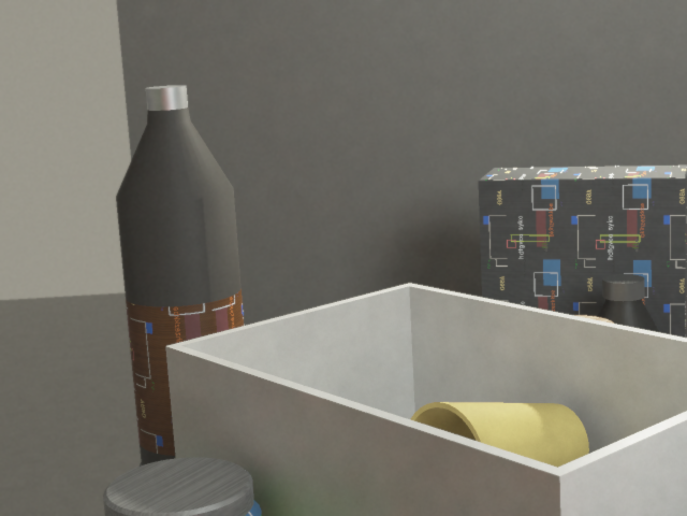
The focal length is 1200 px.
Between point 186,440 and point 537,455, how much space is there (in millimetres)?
207

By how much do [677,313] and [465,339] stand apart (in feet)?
0.67

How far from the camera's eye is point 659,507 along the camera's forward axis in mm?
539

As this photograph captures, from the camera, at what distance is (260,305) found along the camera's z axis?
1.14 meters

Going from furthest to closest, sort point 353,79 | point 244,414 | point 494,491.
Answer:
point 353,79
point 244,414
point 494,491

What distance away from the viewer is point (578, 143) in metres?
1.12

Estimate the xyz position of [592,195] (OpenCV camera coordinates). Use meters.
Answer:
(0.188, -0.047, 0.906)

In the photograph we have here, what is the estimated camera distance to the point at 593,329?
712 millimetres

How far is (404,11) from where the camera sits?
1.09 metres

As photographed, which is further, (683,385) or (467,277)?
(467,277)

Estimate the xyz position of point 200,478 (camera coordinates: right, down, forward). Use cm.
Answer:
(-7.6, 11.6, 63.4)

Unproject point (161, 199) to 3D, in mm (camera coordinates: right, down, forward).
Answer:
(-130, -42, 860)

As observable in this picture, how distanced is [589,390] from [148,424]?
351mm

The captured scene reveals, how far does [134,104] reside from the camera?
1.10 m

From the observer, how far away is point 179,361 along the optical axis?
70.5 centimetres

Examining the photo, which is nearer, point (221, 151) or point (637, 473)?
point (637, 473)

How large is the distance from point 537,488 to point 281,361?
293mm

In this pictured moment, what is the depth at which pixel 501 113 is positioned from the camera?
43.69 inches

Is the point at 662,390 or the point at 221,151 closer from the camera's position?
the point at 662,390

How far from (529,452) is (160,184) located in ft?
1.14

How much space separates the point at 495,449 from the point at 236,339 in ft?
0.84

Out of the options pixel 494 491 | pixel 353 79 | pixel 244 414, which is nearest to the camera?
pixel 494 491

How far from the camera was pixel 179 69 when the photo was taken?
1095 mm
